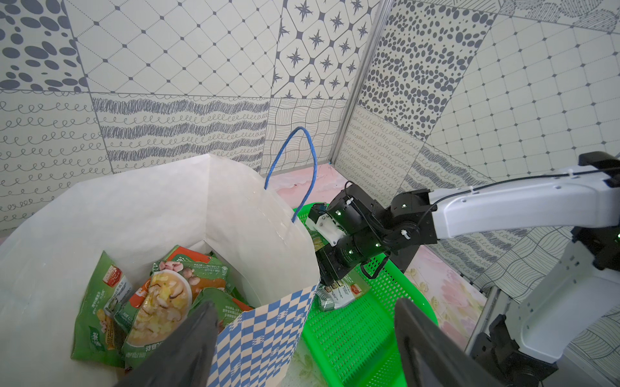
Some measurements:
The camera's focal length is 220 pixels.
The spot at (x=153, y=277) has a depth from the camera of 0.352 m.
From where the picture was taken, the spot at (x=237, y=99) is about 0.616 m away.
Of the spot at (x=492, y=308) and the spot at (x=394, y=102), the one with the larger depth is the spot at (x=394, y=102).
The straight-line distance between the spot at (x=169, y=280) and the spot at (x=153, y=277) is 0.025 m.
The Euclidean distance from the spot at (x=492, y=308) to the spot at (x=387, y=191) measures 0.462 m.
